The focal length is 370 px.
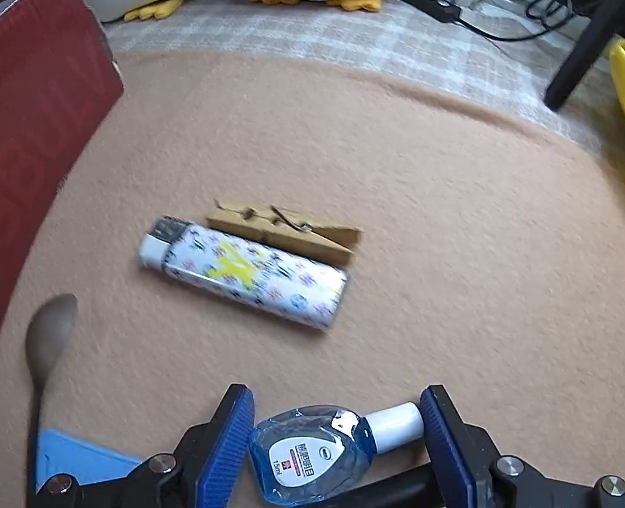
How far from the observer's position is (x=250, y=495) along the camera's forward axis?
4.20 inches

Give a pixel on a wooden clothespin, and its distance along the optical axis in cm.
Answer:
(283, 231), 13.7 cm

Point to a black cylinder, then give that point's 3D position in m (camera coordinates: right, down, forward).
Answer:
(364,507), at (0.015, 0.077, 0.094)

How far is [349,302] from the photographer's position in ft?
0.447

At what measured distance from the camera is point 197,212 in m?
0.157

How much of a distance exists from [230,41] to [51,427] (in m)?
0.251

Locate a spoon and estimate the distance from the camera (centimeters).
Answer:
(49, 337), 12.6 centimeters

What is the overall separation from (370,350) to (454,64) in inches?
7.45

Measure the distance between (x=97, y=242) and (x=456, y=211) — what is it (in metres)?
0.165

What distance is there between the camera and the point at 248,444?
10.6 cm

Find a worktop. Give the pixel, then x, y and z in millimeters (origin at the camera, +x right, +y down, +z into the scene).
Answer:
(452, 192), at (63, -29, 157)

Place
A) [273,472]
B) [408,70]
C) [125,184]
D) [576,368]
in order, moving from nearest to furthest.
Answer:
[273,472], [576,368], [125,184], [408,70]

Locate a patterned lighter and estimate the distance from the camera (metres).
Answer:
(244, 271), 0.132 metres

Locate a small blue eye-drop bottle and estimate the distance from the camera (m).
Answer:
[312,453], 0.098 m

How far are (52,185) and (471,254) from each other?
0.213 m

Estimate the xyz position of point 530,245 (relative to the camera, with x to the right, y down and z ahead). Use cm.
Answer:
(9.7, -0.6, 14.4)

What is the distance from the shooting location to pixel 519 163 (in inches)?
6.49

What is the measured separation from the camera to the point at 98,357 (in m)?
0.130

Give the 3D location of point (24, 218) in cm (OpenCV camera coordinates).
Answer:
(-14.8, -2.3, 14.7)

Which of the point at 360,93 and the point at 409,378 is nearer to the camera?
the point at 409,378

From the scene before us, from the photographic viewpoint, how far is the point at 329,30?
224mm

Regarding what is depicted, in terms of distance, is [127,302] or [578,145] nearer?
[127,302]

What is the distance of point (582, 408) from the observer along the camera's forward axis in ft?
0.365
